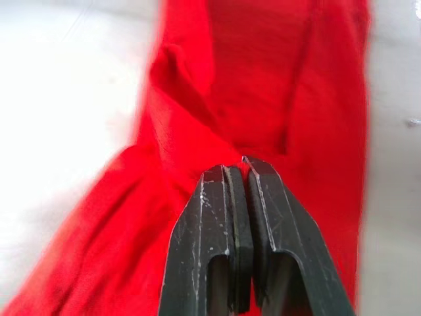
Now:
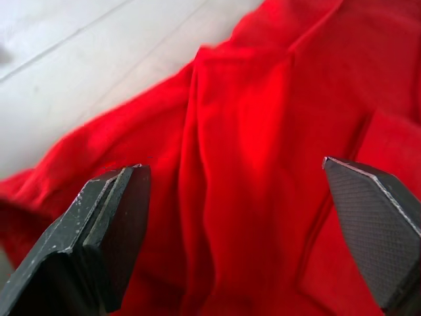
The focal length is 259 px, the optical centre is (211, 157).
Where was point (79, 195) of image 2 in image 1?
on the gripper
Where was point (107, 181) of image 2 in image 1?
on the gripper
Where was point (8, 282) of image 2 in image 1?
on the gripper
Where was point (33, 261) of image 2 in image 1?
on the gripper
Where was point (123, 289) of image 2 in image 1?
on the gripper
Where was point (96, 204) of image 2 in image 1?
on the gripper
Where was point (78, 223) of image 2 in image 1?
on the gripper
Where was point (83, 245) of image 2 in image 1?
on the gripper
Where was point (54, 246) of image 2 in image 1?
on the gripper
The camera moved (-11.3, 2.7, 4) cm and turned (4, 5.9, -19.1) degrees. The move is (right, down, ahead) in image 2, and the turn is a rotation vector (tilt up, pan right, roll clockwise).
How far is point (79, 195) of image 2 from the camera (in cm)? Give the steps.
Match in image 1: it moves with the camera, so can't triangulate
Estimated depth ≈ 6.9 cm
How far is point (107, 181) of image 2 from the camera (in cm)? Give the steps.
Match in image 1: it moves with the camera, so can't triangulate
Estimated depth ≈ 7.3 cm
